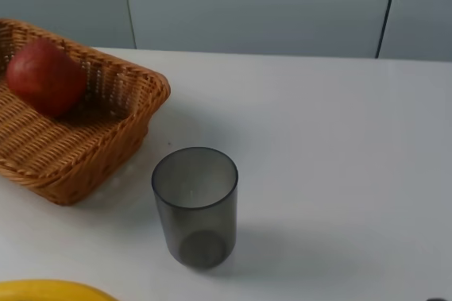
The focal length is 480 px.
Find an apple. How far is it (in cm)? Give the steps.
Position in the image: (43, 78)
Endpoints: (25, 103), (67, 54)
Apparent size = √((67 - 25)² + (103 - 54)²) = 65 px
Physical size ≈ 6.9 cm
Depth = focal length · physical size / apparent size = 480 · 6.9 / 65 = 51.0 cm
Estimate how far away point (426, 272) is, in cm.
43.2
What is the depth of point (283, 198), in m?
0.489
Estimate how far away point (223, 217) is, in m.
0.376
